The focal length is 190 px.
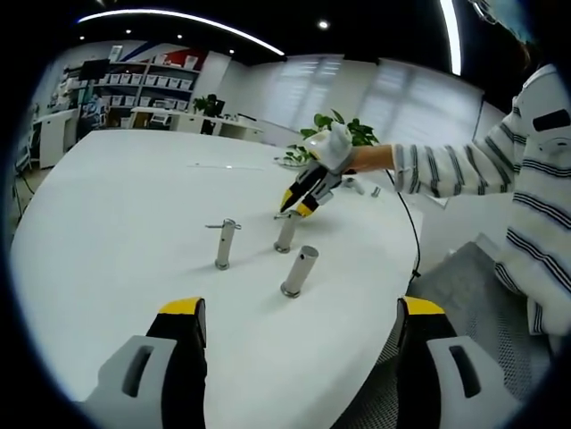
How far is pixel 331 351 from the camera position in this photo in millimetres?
161

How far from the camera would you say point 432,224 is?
1.986 meters

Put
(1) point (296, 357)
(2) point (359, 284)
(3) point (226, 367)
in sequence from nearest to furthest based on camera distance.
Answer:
1. (3) point (226, 367)
2. (1) point (296, 357)
3. (2) point (359, 284)

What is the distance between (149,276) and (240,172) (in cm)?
44.3

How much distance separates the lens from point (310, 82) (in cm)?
292.6

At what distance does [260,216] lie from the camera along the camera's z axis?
0.357 metres

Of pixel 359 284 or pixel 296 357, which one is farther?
pixel 359 284

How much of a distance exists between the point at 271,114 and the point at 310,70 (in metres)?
1.273

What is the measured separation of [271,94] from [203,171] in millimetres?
4117

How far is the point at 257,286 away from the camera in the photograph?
8.21 inches

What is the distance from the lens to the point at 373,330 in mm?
202

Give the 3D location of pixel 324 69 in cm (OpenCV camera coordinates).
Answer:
(47.8, -279.0, 270.3)

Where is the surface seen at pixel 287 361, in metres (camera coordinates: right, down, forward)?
(-0.010, 0.131, 0.138)

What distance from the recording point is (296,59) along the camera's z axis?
3.079 metres

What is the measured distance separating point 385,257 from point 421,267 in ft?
7.453

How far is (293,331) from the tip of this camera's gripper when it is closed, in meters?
0.081

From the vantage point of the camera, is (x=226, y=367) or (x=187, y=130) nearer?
(x=226, y=367)

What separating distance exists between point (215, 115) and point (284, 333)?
147.58 inches

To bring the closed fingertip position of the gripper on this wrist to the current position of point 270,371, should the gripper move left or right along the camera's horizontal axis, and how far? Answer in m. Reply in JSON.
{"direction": "left", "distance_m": 0.028}

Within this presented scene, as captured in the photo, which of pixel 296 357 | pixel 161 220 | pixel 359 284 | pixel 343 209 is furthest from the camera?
pixel 343 209

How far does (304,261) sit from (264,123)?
418.0cm

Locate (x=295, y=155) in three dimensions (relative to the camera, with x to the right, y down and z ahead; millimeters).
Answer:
(-16, -358, 1021)

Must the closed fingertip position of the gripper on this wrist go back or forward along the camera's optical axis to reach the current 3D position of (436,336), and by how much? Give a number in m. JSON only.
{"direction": "back", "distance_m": 0.059}

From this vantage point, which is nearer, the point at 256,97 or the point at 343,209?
the point at 343,209

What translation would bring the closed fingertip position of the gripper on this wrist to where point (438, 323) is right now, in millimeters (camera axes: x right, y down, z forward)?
(68, -5, -50)

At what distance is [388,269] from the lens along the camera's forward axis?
36.3 centimetres

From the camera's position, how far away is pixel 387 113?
85.35 inches
